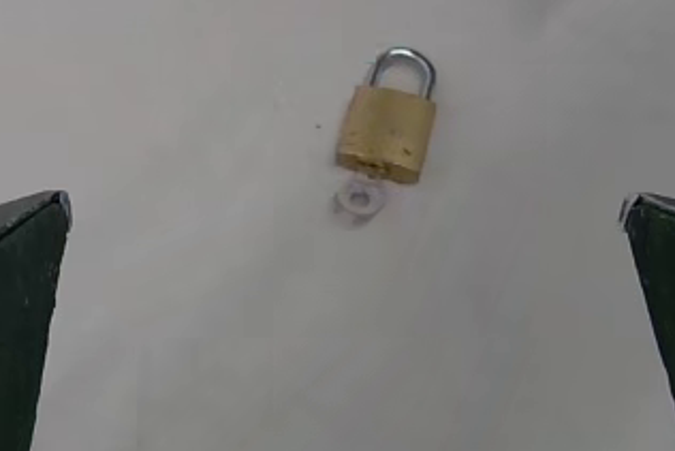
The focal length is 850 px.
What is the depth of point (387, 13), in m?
0.245
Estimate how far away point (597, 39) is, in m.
0.237
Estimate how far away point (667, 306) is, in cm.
9.3
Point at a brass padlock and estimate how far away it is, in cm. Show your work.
Location: (389, 122)
Endpoints: (352, 103), (432, 123)
Size in pixels = √((432 − 352)² + (123 − 103)²) = 82 px
Real size ≈ 2.2 cm
Depth = focal length × real size ÷ size in pixels = 850 × 2.2 ÷ 82 = 22.8 cm
